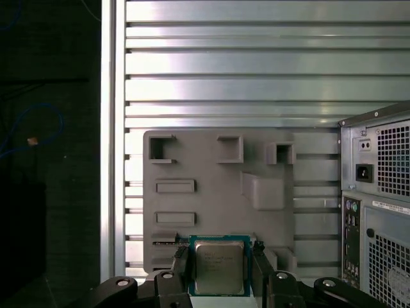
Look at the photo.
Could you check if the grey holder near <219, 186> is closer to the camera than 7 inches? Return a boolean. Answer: false
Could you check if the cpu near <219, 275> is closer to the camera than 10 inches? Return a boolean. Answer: true
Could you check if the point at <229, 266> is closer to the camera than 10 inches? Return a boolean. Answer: true
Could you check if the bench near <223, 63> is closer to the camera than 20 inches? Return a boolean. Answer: true
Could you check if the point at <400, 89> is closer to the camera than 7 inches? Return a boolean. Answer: false
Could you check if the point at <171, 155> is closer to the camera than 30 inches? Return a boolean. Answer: true
